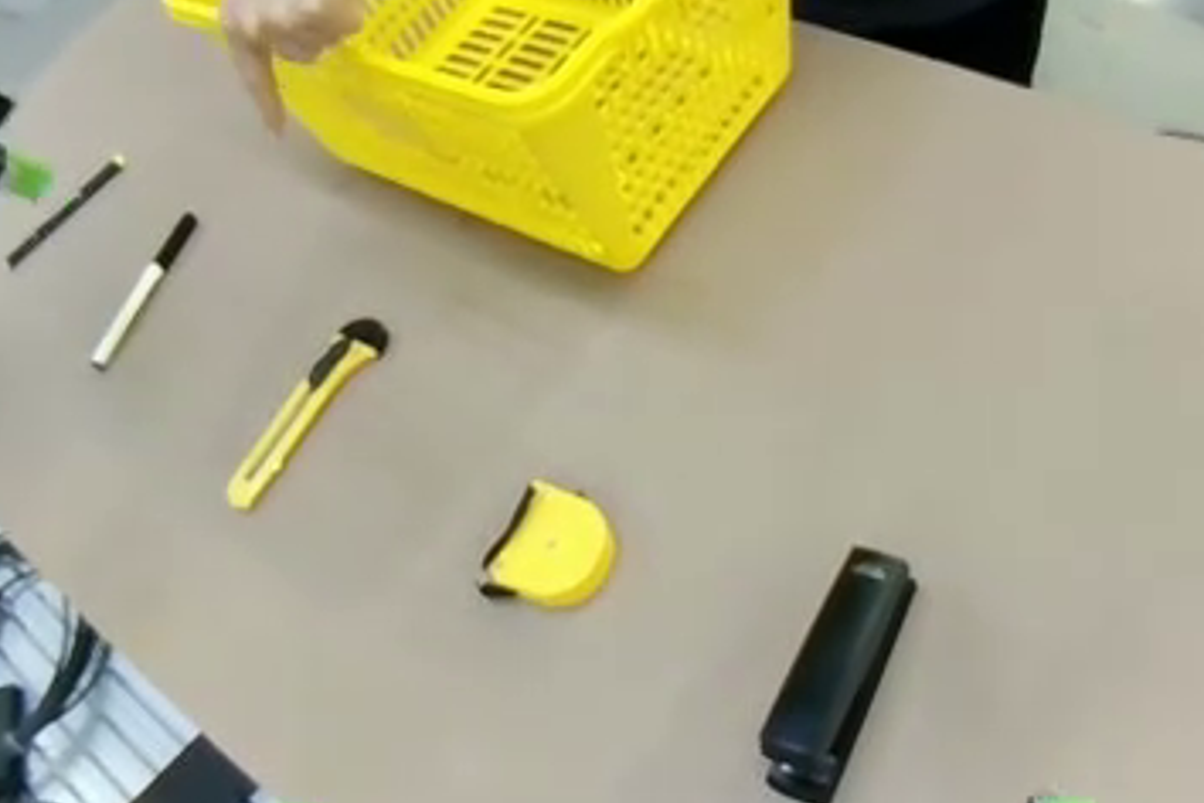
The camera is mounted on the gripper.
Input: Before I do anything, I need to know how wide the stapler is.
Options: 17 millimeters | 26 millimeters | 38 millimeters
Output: 38 millimeters
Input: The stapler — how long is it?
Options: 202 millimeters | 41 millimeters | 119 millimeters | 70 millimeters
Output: 119 millimeters
